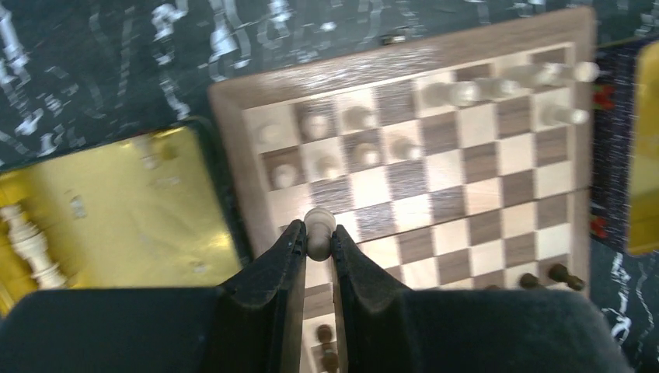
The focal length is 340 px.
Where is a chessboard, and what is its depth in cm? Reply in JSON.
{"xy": [388, 135], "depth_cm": 25.4}
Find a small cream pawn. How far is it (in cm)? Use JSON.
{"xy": [319, 217], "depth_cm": 14.5}
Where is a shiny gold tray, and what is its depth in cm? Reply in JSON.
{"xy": [129, 217], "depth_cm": 27.0}
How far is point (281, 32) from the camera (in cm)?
25.1
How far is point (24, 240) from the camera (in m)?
0.250
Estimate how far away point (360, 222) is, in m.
0.269
